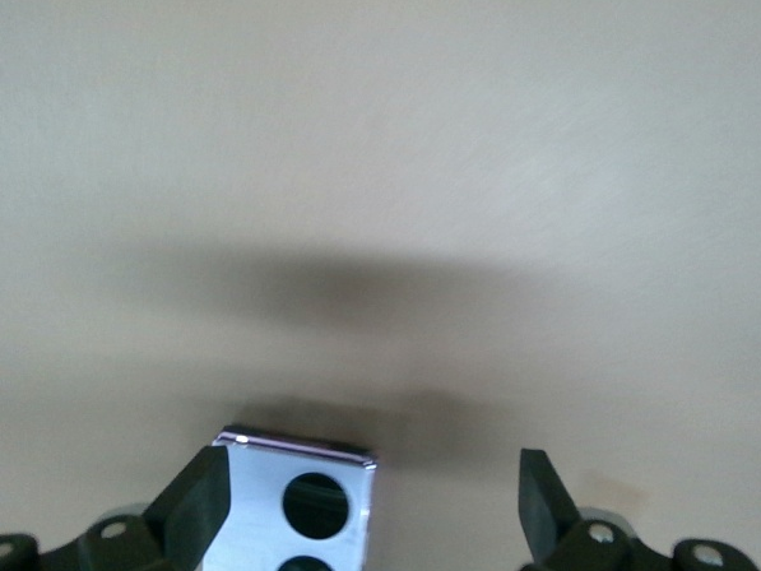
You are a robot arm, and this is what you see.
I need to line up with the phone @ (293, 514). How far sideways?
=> left: 0.040m
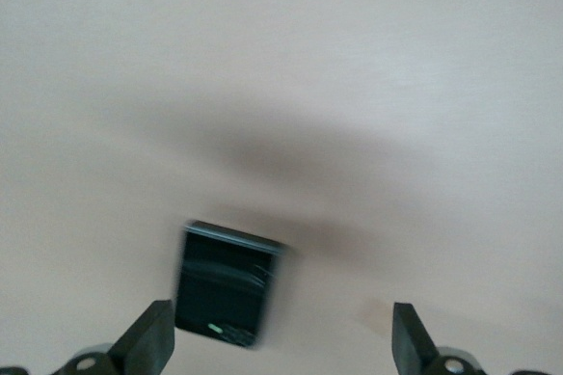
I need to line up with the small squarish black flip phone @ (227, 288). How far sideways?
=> left: 0.049m
